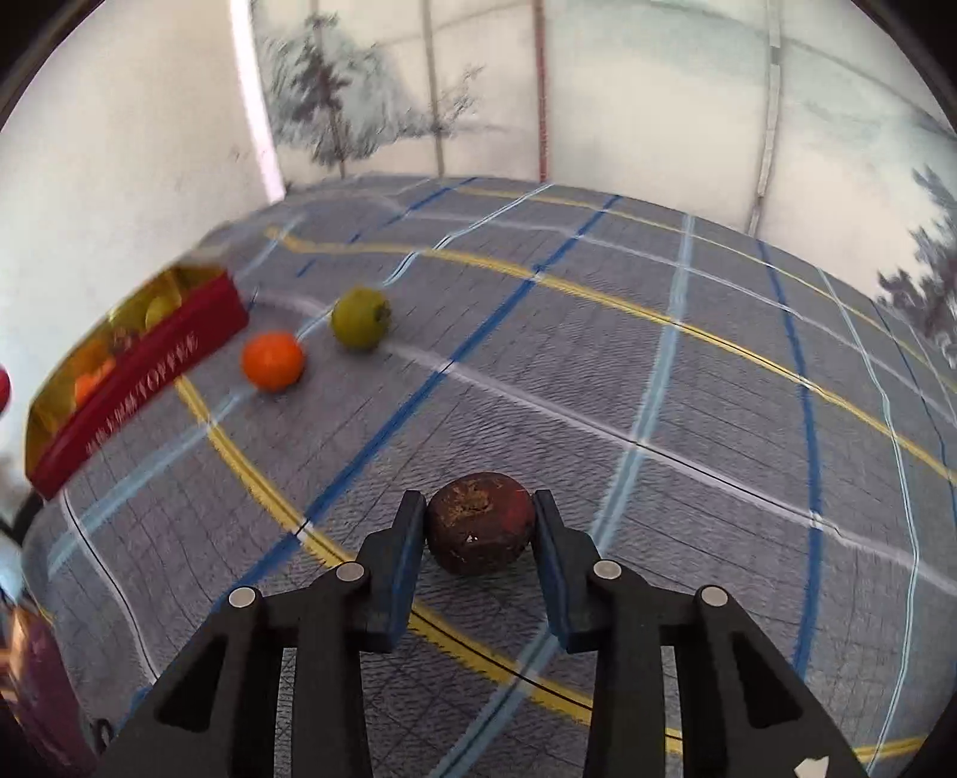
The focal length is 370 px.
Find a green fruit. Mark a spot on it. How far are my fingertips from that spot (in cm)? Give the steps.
Where the fingertips would meet: at (479, 508), depth: about 12.9 cm
Green fruit: at (361, 317), depth: about 19.4 cm
Ahead = object depth - fingertip depth = 19.4 - 12.9 = 6.5 cm
Right of the fingertips: about -6.5 cm
Down from the fingertips: about -8.6 cm
Straight-line distance = sqrt(ahead^2 + right^2 + down^2) = sqrt(6.5^2 + (-6.5)^2 + (-8.6)^2) = 12.6 cm
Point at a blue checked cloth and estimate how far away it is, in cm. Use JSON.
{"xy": [658, 371], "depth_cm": 18.6}
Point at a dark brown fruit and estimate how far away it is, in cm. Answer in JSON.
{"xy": [481, 529], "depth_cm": 9.8}
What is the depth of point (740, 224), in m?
0.562
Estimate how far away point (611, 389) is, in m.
0.179
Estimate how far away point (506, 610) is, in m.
0.113
